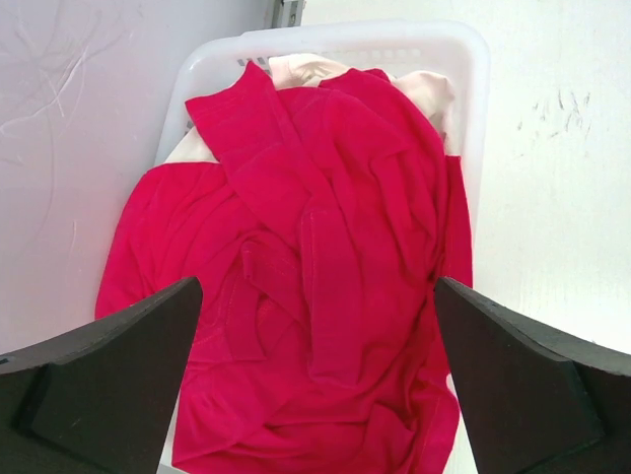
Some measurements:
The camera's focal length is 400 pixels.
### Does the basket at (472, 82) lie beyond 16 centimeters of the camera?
Yes.

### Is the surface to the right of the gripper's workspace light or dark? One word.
Light

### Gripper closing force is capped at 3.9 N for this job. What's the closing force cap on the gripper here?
3.9 N

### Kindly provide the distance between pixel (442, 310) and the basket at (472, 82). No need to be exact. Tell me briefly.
The distance separating pixel (442, 310) and the basket at (472, 82) is roughly 20 centimeters.

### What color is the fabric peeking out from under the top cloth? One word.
Cream

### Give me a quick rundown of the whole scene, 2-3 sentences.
A white plastic bin holds a rumpled, bright red-pink fabric item, with some cream fabric showing beneath it near the top. The bin sits on a pale surface with a few dark scuffs at the right, beside a scratched light-colored panel on the left. Two dark gripper fingers reach in from the lower left and right.

